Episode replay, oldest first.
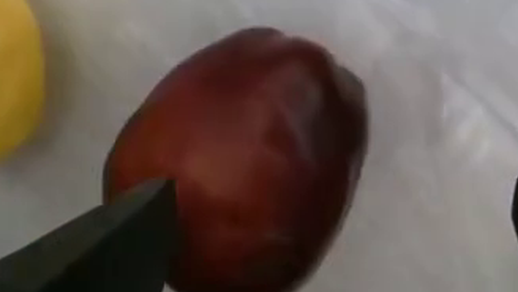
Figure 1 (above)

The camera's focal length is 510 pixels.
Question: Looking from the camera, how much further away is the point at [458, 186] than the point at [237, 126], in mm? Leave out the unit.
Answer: 66

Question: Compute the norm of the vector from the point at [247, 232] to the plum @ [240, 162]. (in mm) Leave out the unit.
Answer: 15

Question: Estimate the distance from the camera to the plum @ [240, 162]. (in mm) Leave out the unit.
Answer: 112

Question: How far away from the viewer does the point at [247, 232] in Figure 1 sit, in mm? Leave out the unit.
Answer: 112

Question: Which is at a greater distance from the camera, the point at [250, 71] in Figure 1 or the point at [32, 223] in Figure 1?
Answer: point at [32, 223] in Figure 1

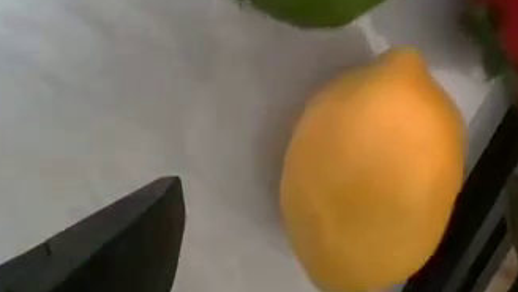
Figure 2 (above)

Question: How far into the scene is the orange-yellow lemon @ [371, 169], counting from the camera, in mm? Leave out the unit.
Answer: 129

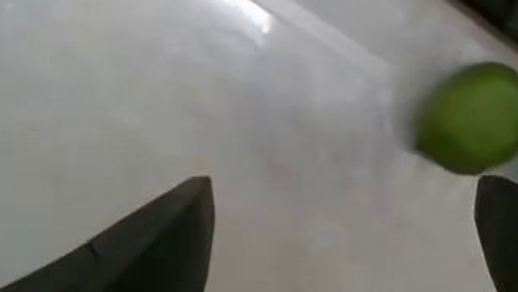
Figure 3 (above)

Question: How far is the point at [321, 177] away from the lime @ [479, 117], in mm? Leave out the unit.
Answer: 77

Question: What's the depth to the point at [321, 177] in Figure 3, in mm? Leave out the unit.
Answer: 244

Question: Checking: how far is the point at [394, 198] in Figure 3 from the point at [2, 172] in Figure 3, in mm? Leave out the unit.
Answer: 185

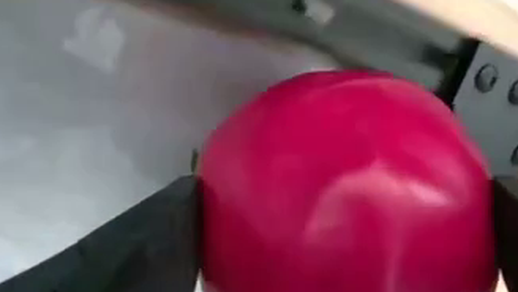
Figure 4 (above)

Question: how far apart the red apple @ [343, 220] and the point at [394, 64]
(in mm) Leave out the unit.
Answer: 69

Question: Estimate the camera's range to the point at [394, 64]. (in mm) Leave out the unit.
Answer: 140

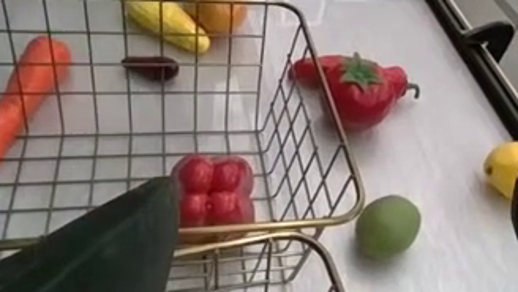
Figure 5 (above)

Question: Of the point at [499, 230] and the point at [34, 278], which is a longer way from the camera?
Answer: point at [499, 230]

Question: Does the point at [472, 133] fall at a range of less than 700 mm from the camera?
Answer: yes

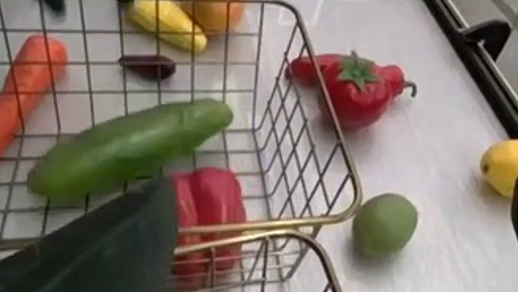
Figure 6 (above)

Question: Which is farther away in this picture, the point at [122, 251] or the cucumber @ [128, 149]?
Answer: cucumber @ [128, 149]

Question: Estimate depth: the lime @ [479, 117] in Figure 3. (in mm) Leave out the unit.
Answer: 208

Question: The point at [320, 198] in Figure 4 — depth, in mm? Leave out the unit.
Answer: 86

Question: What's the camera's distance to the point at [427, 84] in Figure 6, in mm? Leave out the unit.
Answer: 563

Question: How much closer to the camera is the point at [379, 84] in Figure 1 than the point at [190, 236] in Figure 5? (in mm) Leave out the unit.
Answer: 87

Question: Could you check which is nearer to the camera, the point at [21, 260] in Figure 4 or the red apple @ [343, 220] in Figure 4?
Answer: red apple @ [343, 220] in Figure 4

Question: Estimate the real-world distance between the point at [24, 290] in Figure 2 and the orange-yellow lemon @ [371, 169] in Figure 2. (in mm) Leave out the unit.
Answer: 86

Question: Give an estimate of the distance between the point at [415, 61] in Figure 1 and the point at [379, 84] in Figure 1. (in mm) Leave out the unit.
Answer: 15

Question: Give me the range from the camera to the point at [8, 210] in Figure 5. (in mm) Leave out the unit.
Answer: 400

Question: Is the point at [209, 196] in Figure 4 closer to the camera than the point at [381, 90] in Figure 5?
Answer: yes

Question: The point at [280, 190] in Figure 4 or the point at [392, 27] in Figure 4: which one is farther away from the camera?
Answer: point at [392, 27] in Figure 4

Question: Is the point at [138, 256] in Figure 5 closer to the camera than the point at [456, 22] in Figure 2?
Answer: yes

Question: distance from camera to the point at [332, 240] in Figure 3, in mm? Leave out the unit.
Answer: 248

